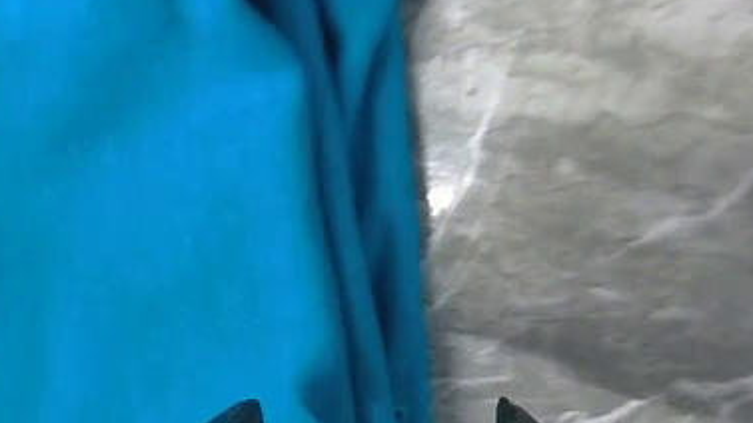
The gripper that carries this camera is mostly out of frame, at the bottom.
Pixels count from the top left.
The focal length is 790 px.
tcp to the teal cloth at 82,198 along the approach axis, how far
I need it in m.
Around 0.043 meters forward.

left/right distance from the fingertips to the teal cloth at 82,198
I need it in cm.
It's 6.2 centimeters left.

